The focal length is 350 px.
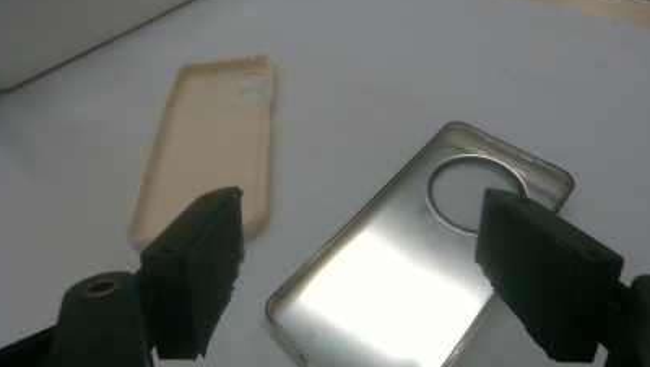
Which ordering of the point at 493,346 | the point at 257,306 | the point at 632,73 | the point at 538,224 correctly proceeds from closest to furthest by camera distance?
1. the point at 538,224
2. the point at 493,346
3. the point at 257,306
4. the point at 632,73

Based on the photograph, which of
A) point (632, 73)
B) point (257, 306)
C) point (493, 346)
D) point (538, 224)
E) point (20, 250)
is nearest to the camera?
point (538, 224)

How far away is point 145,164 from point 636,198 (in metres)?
0.295

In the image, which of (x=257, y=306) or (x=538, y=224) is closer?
(x=538, y=224)

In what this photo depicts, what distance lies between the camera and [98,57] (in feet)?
1.074

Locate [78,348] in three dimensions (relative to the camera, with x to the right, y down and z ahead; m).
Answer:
(-0.035, 0.024, 0.050)

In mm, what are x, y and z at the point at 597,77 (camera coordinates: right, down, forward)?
(198, -78, 254)

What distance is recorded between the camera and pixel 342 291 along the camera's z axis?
0.175m

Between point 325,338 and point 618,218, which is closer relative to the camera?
point 325,338

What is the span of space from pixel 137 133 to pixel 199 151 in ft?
0.188

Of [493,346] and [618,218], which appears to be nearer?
[493,346]

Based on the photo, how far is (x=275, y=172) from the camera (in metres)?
0.227

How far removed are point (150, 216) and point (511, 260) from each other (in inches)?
7.84

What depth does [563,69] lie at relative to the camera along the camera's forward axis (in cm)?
26.3

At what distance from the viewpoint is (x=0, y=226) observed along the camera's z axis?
220 mm

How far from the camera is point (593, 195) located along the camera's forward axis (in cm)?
19.5

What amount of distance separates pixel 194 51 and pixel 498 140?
266 millimetres

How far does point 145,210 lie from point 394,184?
153 mm

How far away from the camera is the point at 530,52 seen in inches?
10.96

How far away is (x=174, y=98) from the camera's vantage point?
0.916 feet

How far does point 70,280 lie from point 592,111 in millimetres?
338

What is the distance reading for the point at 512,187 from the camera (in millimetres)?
203

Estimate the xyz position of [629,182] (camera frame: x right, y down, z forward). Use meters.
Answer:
(0.173, 0.000, 0.197)
